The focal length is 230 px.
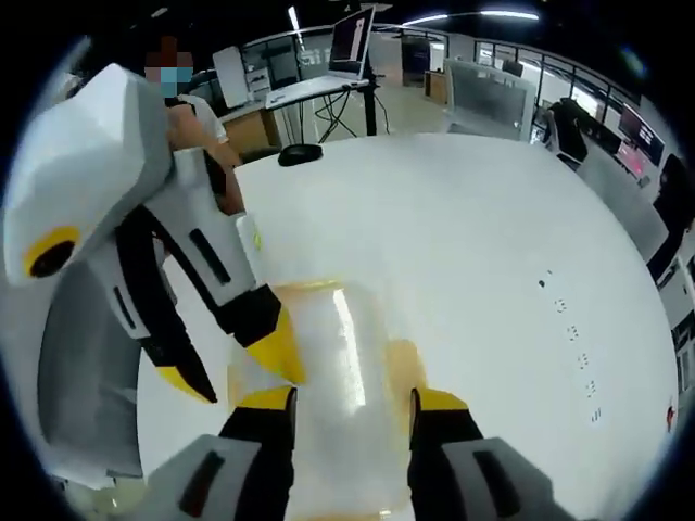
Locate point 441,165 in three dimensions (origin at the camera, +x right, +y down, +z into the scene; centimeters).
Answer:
(18.9, -22.9, 40.0)

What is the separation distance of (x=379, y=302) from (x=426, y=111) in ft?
12.200

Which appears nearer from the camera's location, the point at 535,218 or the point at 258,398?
the point at 258,398

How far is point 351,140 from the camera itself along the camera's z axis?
1.650 feet

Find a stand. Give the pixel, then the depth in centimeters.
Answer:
(370, 111), 63.9 centimeters

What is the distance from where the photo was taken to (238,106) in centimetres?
121.3

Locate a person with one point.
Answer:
[189, 110]

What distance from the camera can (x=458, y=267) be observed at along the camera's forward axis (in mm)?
256

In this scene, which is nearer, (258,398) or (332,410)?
(258,398)

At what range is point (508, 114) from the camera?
618 millimetres

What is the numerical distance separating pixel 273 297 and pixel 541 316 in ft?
0.955

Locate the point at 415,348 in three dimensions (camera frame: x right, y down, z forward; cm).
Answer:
(6.5, 7.0, 20.9)

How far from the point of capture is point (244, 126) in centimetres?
125.0

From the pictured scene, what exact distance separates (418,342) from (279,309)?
0.156 m

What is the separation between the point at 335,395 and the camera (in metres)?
0.191

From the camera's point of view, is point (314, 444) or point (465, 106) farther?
point (465, 106)

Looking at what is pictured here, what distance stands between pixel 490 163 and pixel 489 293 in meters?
0.373

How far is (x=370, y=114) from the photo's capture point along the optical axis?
2.134ft

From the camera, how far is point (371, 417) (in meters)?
0.176
